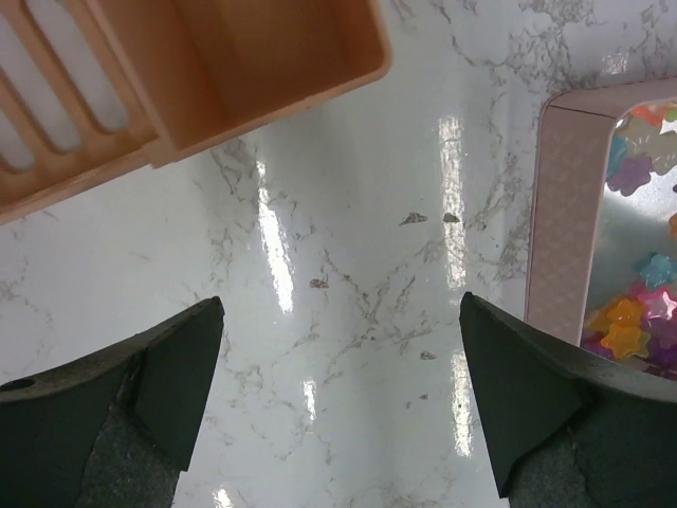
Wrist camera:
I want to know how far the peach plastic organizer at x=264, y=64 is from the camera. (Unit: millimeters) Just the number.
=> 181
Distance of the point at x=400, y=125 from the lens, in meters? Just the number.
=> 0.199
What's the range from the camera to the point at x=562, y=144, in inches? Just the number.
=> 7.5
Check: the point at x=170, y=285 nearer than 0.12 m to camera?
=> no
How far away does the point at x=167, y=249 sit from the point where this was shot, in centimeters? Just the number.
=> 21.4
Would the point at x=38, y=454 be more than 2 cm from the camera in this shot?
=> yes
